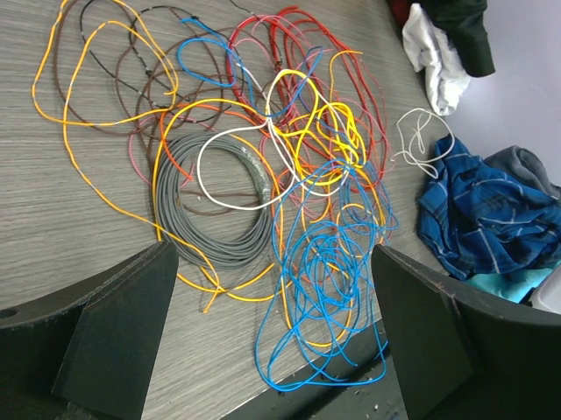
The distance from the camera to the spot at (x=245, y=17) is thirty-nine centimetres.
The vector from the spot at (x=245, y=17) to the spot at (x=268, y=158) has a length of seventeen centimetres.
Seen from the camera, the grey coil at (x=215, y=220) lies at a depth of thirty centimetres.
